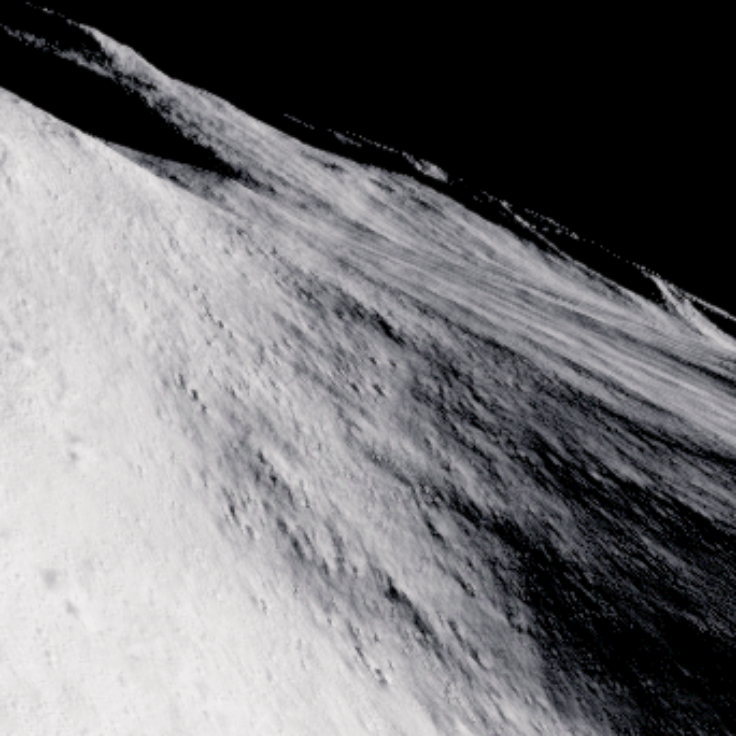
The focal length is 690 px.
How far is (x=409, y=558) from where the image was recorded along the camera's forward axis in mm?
38769

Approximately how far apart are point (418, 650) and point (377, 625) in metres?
2.21

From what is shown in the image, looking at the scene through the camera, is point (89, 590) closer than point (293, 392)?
Yes

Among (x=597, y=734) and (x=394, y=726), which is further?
(x=597, y=734)

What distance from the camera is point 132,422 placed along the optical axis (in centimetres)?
3007

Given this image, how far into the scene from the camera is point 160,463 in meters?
29.5

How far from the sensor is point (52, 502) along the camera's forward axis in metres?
20.6

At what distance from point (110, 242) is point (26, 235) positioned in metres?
8.71

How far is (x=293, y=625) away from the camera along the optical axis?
90.3ft

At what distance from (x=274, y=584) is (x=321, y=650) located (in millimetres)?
3377

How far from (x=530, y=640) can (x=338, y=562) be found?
12.4 m

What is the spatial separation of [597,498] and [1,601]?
5096 centimetres

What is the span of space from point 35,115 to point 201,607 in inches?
1779

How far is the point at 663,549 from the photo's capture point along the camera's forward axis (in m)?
54.6

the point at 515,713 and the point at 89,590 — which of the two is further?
the point at 515,713

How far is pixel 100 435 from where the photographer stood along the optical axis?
27.1 metres

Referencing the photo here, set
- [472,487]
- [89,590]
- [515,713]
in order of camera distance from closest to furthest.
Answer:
[89,590] → [515,713] → [472,487]

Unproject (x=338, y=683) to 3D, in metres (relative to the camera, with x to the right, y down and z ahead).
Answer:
(-1.19, 11.31, 26.20)

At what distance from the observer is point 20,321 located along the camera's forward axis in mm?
28423

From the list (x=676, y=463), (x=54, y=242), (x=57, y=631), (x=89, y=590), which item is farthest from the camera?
(x=676, y=463)

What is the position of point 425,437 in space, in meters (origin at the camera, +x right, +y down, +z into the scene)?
(4.07, 5.04, 53.08)

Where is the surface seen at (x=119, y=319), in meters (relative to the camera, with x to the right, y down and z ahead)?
(-13.51, -2.68, 36.12)

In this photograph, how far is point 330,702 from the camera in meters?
24.7
